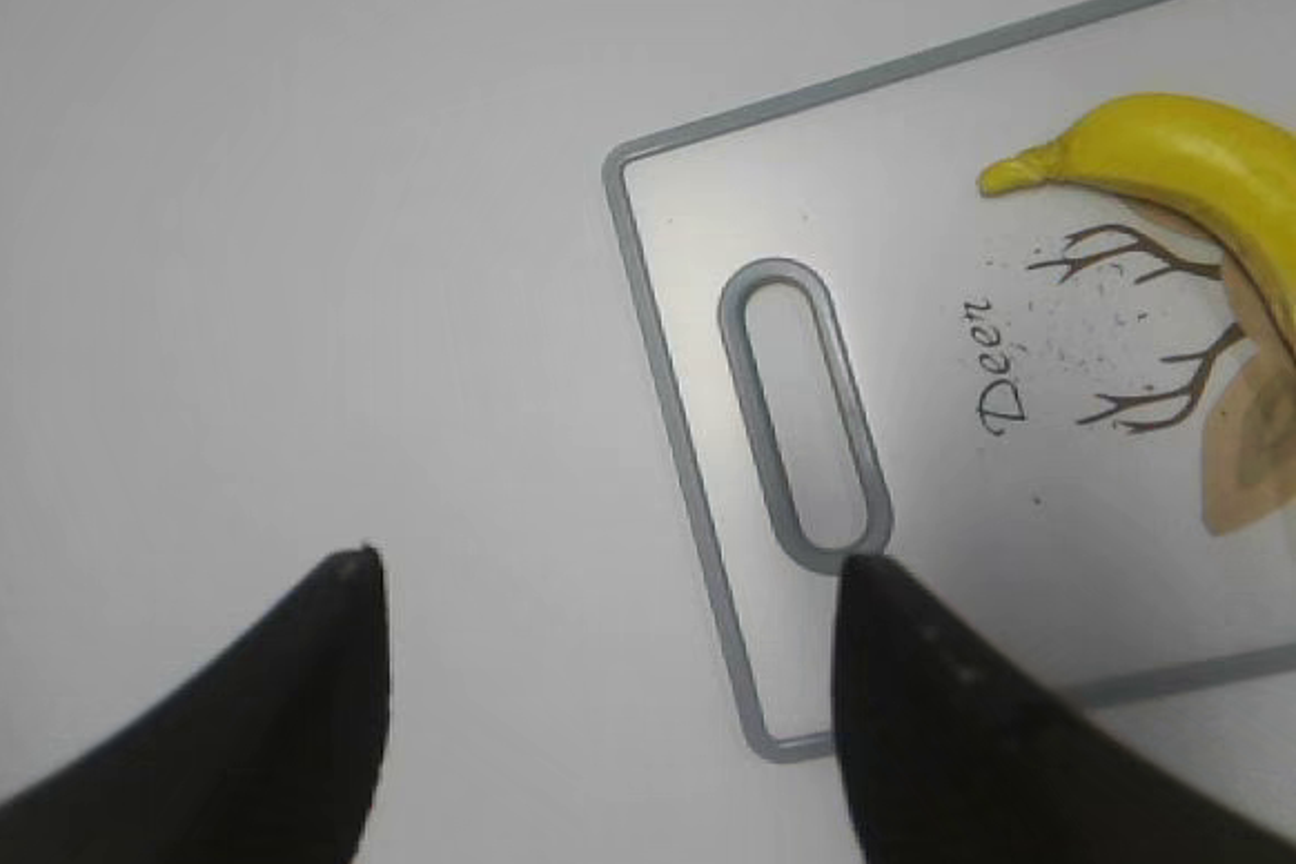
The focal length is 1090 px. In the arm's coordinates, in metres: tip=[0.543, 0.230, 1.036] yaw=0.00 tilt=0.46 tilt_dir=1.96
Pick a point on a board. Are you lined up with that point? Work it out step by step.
Board: at (851, 132)
Spot straight below the gripper: (736, 486)
Error right in the picture ≈ 0.040 m
Error up in the picture ≈ 0.124 m
Picture right, in the arm's axes = (cos(yaw), sin(yaw)) = (cos(0.00), sin(0.00)) = (1.000, 0.000)
Picture up, in the arm's axes = (-sin(yaw), cos(yaw)) = (0.000, 1.000)
Move = error right * picture right + error up * picture up = 0.040 * (1.000, 0.000) + 0.124 * (0.000, 1.000) = (0.040, 0.124) m
Target = tip + move = (0.543, 0.230) + (0.040, 0.124) = (0.583, 0.354) m
Distance to move = sqrt(0.040^2 + 0.124^2) = 0.130 m
Lined up (within 0.02 m)? 0.130 >= 0.02, so no
